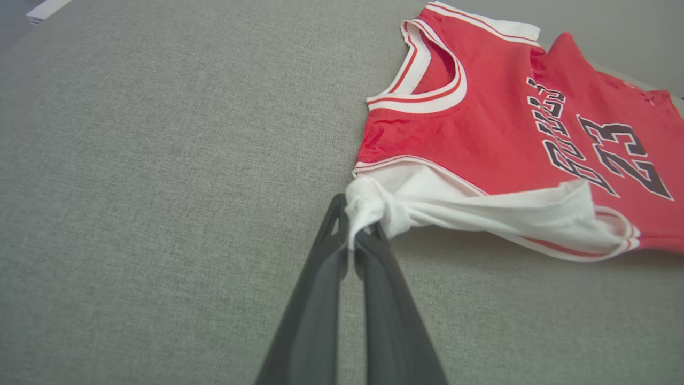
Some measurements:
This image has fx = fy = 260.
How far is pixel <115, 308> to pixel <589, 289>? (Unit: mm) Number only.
316
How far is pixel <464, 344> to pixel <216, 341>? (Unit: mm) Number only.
149
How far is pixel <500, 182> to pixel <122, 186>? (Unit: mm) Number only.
264
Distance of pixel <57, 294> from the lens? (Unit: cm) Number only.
13.5
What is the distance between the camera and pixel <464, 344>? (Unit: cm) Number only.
16.1
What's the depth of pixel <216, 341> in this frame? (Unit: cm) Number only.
14.1
